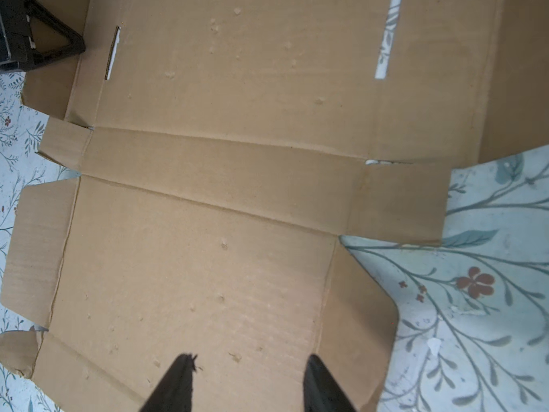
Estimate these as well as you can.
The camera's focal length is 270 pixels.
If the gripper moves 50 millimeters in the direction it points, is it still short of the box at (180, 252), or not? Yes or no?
Yes

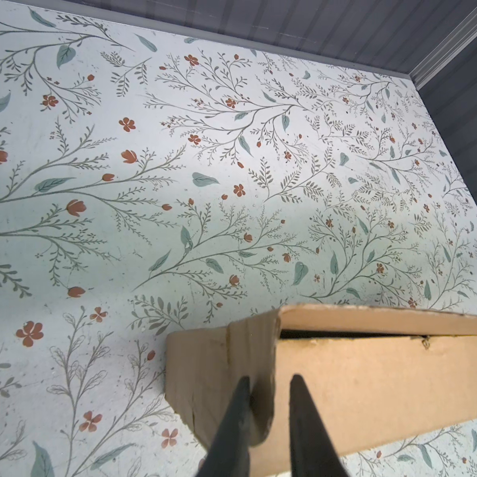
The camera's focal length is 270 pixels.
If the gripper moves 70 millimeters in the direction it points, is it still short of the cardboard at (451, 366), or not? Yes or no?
No

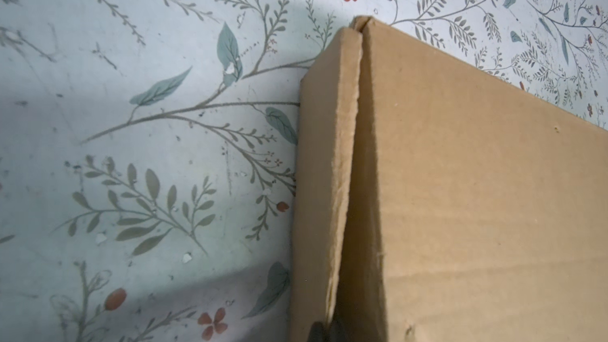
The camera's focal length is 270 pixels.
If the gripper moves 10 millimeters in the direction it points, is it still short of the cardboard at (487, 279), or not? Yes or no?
Yes

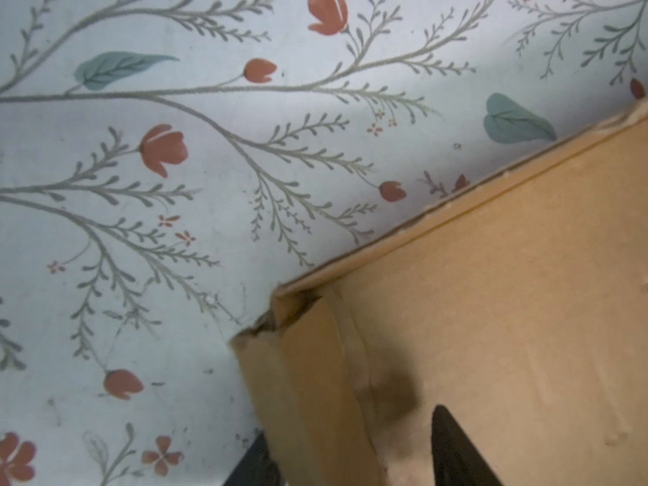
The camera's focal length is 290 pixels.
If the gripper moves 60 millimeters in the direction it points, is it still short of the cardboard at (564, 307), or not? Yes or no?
No

